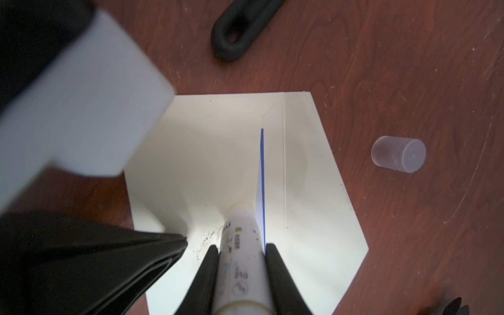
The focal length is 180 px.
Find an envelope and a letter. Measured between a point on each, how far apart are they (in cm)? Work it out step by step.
Envelope: pixel (218, 150), depth: about 12.5 cm
Letter: pixel (262, 168), depth: about 13.4 cm
Offset in the image plane: about 3.5 cm
Depth offset = 13.4 - 12.5 = 0.9 cm
Distance = sqrt(offset in the image plane^2 + depth offset^2) = sqrt(3.5^2 + 0.9^2) = 3.6 cm
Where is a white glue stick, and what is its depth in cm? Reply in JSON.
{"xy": [243, 262], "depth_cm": 7.5}
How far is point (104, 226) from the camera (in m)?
0.083
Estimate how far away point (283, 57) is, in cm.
12.6
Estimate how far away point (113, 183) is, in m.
0.114
